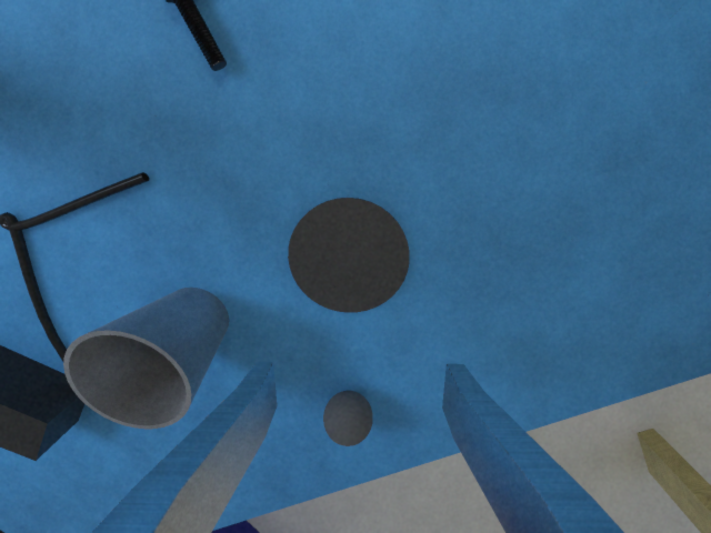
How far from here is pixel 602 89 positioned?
174 mm

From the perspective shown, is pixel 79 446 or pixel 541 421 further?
pixel 79 446

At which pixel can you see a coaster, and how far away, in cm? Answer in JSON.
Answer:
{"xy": [349, 254], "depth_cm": 21.6}

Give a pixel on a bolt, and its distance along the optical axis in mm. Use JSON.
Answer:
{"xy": [200, 33], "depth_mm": 163}

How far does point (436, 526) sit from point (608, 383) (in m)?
1.727

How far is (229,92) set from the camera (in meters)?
0.184

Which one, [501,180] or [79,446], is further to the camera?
[79,446]

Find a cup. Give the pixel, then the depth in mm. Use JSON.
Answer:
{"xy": [140, 371], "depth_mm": 214}

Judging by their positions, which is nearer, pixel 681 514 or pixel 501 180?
pixel 501 180

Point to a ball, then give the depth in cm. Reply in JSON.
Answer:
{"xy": [348, 418], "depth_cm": 23.5}

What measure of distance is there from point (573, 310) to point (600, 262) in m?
0.041

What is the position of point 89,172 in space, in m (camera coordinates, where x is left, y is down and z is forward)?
(0.187, -0.066, 0.206)

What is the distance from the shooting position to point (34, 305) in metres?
0.243

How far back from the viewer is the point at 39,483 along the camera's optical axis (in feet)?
1.133

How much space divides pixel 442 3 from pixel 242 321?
0.254 m

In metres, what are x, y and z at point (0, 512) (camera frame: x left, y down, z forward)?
(0.449, 0.311, 0.372)

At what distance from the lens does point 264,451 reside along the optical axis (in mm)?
307

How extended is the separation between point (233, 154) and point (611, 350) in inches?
12.96

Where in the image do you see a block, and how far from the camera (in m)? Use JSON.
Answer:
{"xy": [33, 405], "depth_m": 0.248}

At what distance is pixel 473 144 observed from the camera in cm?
18.9

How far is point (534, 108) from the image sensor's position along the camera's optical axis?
17.9cm

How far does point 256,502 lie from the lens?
341 mm
